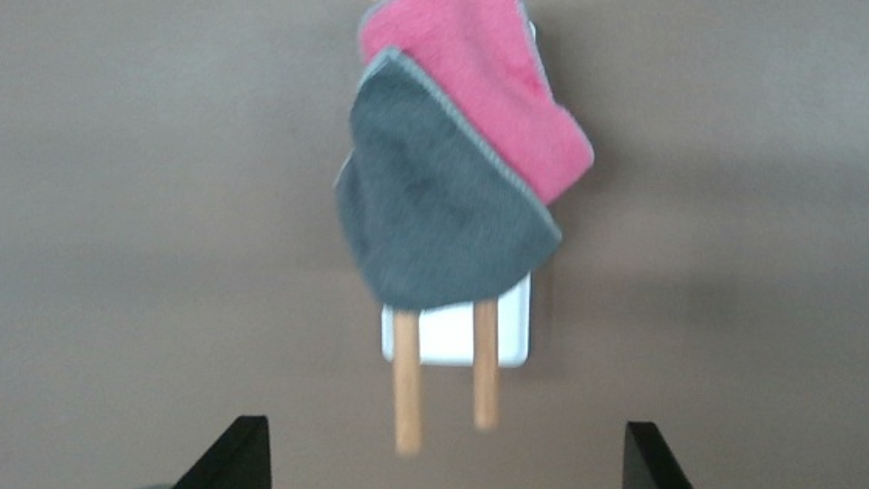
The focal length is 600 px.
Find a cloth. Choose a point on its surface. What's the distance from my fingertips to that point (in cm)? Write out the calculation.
Where the fingertips would meet: at (448, 451), depth ~ 16.4 cm
Cloth: at (444, 228), depth ~ 29.5 cm
Ahead = object depth - fingertip depth = 29.5 - 16.4 = 13.1 cm
Right of the fingertips ~ -1.0 cm
Down from the fingertips ~ -6.0 cm
Distance = sqrt(ahead**2 + right**2 + down**2) = sqrt(13.1**2 + (-1.0)**2 + (-6.0)**2) = 14.4 cm
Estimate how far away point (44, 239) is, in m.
0.446
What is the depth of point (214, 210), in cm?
43.6
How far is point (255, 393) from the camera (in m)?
0.459
